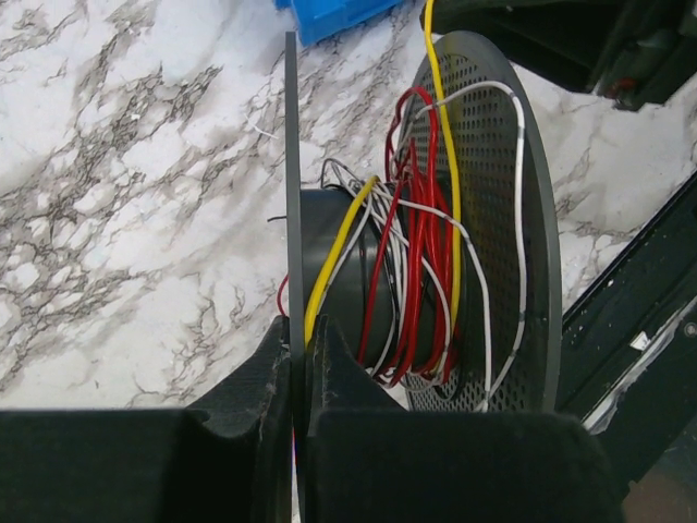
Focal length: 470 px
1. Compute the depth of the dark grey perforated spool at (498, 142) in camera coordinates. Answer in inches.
about 5.7 inches
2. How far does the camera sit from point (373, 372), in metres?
about 0.171 metres
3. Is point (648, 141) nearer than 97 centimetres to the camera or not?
yes
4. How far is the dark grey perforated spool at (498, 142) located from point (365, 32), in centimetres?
about 35.0 centimetres
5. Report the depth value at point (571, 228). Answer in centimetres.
about 42.0 centimetres
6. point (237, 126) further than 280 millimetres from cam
yes
